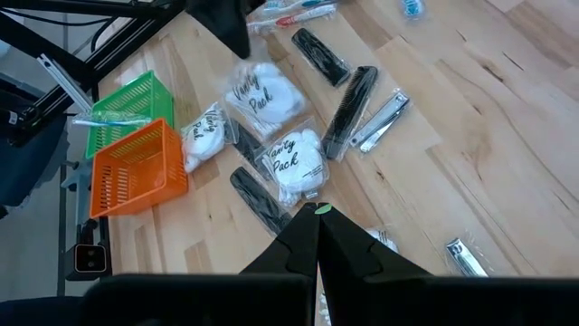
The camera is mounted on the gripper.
What is the depth value of the spot at <412, 53>? I need it in m. Format: JSON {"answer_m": 0.353}
Quick one: how much further out is the spot at <91, 272> than the spot at <441, 47>? I need it in m. Format: JSON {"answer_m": 0.088}
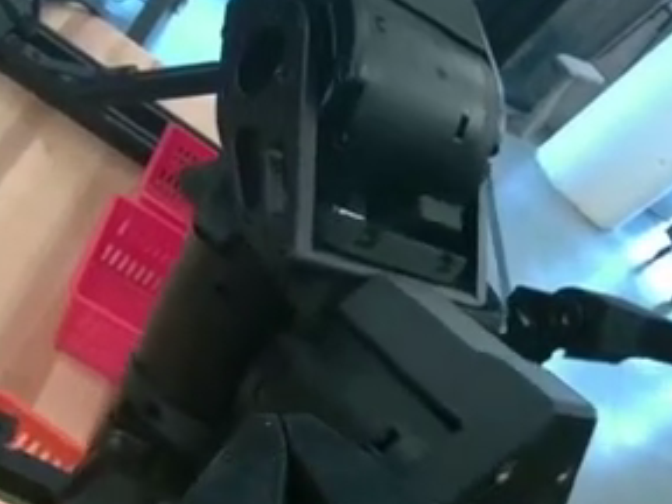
What is the depth value of the spot at <516, 211>? I need it in m. Format: JSON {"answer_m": 4.089}
Quick one: how much further out is the spot at <38, 316> than the spot at <547, 404>? I need it in m. Format: JSON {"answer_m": 0.303}
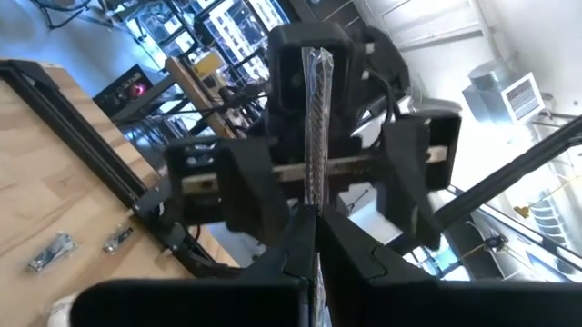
What is the depth value of the spot at <20, 75>? I need it in m. Format: JSON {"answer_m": 0.507}
